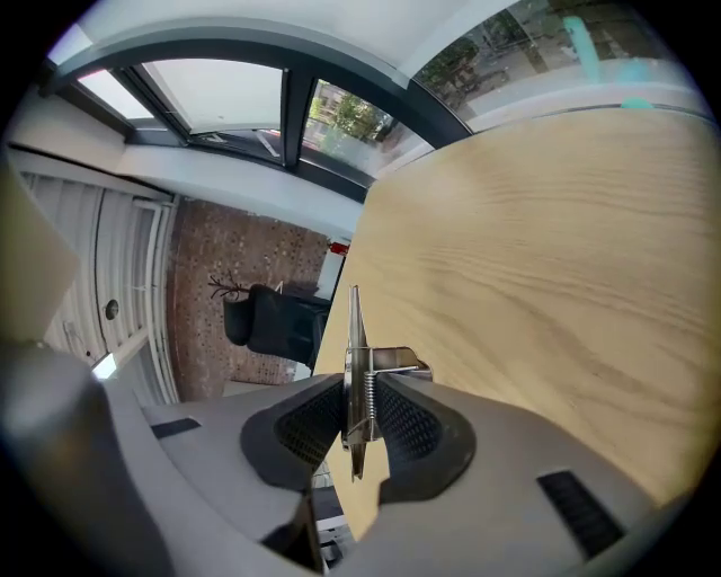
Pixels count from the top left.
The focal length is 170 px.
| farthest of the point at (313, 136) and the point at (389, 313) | The point at (313, 136) |
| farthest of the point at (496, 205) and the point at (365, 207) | The point at (365, 207) |
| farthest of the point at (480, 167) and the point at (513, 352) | The point at (480, 167) |
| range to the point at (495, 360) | 9.7 cm |
